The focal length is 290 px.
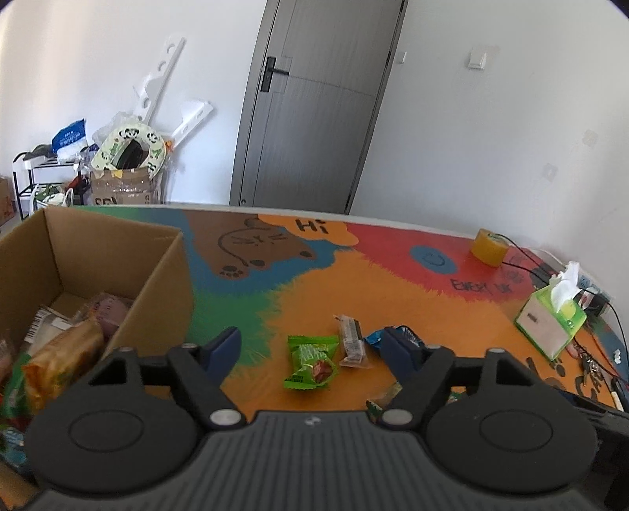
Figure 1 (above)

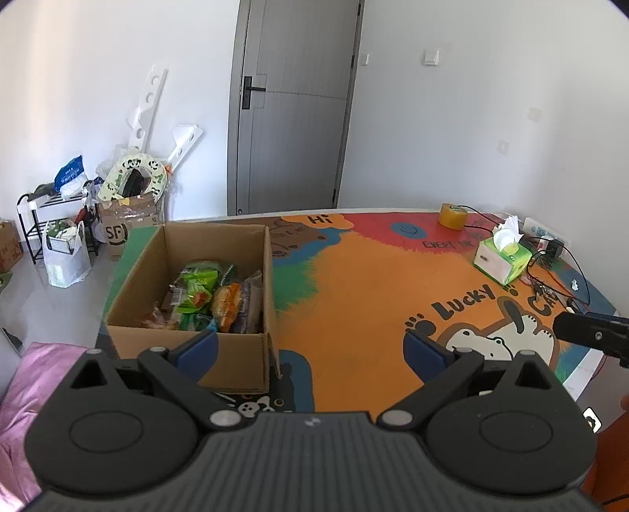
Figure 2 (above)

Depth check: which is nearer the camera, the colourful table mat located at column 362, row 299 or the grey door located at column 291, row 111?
the colourful table mat
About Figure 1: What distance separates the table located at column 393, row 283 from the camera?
0.40 m
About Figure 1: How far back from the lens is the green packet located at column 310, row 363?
0.23 m
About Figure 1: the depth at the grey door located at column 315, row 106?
1.70 m
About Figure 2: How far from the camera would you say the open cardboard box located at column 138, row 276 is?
0.30 m
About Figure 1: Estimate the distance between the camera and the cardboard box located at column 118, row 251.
0.20 m
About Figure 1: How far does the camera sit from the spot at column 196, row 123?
1.43 m
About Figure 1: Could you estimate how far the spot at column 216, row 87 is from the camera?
1.47 m
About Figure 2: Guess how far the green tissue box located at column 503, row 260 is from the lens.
0.51 m
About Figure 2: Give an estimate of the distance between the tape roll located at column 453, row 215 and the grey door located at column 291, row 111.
1.57 m
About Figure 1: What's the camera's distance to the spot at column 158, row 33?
1.15 m
